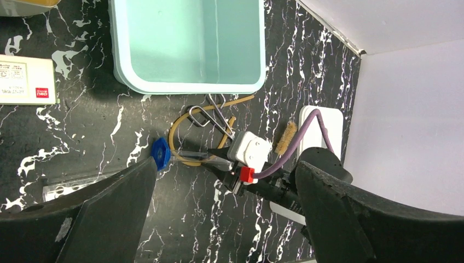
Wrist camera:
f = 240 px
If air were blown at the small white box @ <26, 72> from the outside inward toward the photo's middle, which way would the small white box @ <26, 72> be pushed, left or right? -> right
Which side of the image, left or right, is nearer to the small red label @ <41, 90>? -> left
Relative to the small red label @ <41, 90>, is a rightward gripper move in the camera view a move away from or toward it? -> away from
